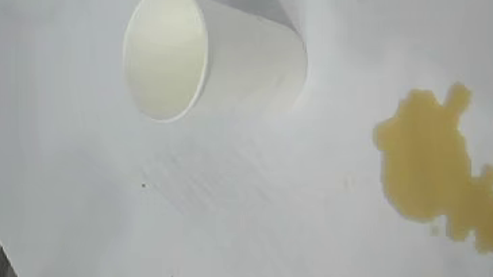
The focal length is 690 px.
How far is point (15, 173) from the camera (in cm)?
62.8
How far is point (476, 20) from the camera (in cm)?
30.3
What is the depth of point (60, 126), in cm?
57.5
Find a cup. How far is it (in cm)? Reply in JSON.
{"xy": [207, 69], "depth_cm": 31.2}
